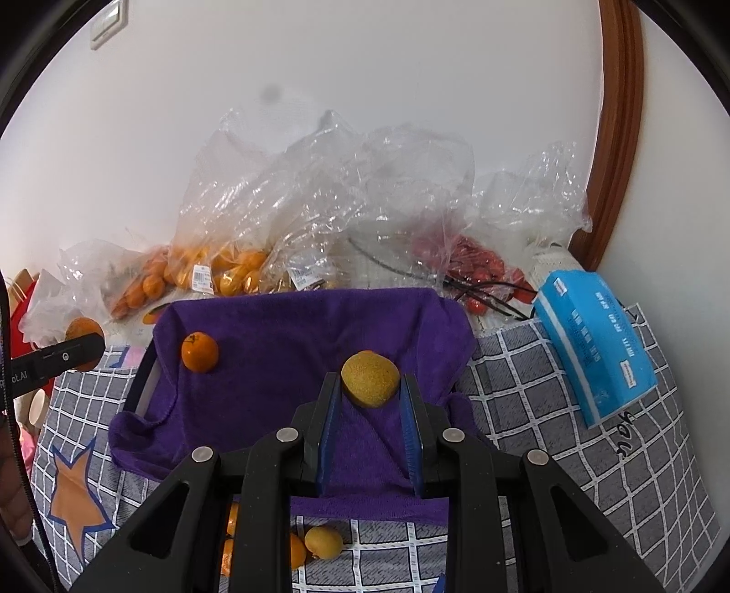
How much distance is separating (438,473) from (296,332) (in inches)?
9.61

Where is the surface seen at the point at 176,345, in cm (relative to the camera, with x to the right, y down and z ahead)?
(-22.8, 4.2, 27.1)

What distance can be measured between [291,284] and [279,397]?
0.445 ft

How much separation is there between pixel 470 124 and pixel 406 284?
0.246 meters

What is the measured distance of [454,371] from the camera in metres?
0.218

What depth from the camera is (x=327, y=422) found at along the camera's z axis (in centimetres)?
8.3

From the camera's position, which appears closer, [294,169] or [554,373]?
[554,373]

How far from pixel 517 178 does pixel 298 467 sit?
1.333ft

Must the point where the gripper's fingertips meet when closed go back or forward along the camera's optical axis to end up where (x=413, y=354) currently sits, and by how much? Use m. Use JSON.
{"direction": "forward", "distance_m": 0.132}

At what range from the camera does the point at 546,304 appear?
255 millimetres

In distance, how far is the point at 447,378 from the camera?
218mm

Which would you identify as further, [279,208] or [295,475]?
[279,208]

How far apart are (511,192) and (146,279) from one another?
1.828 feet

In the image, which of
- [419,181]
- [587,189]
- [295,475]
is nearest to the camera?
[295,475]

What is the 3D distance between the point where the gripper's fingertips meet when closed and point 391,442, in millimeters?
106

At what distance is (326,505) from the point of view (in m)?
0.150

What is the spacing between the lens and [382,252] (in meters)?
0.293

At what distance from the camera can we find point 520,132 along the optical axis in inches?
12.16

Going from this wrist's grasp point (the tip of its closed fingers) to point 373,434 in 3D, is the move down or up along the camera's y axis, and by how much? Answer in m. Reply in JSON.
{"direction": "down", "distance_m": 0.063}

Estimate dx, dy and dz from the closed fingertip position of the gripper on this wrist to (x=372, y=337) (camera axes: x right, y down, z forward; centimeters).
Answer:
(0.0, -1.0, 14.8)

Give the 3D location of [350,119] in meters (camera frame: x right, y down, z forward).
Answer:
(-0.027, -0.247, 0.303)

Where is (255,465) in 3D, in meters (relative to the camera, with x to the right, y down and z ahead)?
(-0.030, 0.040, 0.060)

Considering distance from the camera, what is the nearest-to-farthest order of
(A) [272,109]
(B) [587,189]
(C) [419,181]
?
(C) [419,181]
(A) [272,109]
(B) [587,189]

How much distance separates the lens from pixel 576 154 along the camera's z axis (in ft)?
1.048

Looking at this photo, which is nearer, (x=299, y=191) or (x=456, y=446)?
(x=456, y=446)

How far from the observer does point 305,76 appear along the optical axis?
0.254 m

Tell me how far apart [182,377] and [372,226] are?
0.258 meters
